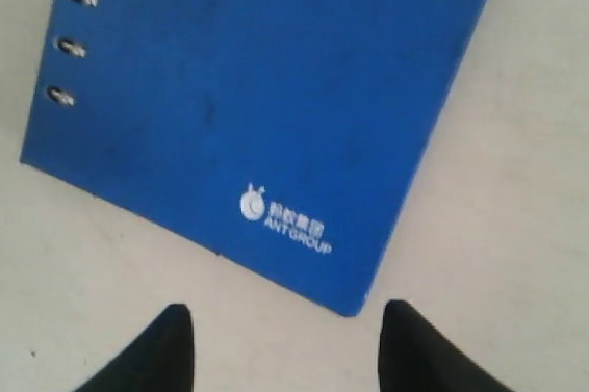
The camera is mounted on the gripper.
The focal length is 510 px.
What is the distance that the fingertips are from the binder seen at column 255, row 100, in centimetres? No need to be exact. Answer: 9 centimetres.
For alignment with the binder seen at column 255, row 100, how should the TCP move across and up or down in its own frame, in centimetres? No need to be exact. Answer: 1 centimetre to the left, then 4 centimetres up.
